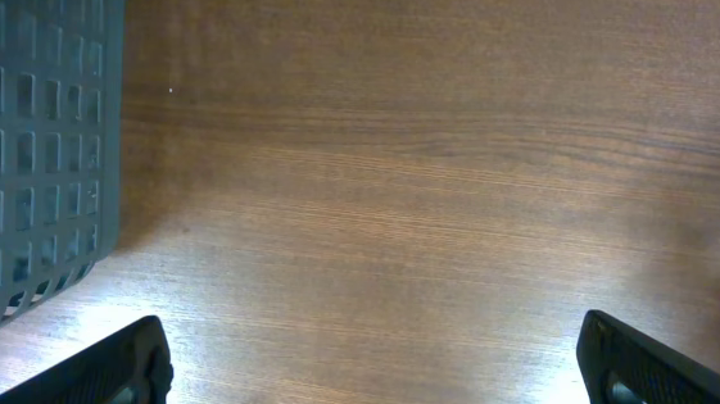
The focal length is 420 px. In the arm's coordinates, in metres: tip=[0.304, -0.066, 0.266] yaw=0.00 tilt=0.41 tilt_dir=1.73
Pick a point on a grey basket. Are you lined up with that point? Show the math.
Grey basket: at (42, 3)
Spot straight below the gripper: (396, 212)
Offset right in the image ~ -0.230 m
Offset up in the image ~ 0.145 m
Image right, in the arm's axes = (cos(yaw), sin(yaw)) = (cos(0.00), sin(0.00)) = (1.000, 0.000)
Image up, in the arm's axes = (-sin(yaw), cos(yaw)) = (0.000, 1.000)
Move = offset right * image right + offset up * image up = -0.230 * (1.000, 0.000) + 0.145 * (0.000, 1.000) = (-0.230, 0.145) m
Target = tip + move = (0.304, -0.066) + (-0.230, 0.145) = (0.074, 0.079) m
Distance to move = sqrt((-0.230)**2 + 0.145**2) = 0.272 m
Lined up (within 0.02 m)? 0.272 >= 0.02, so no
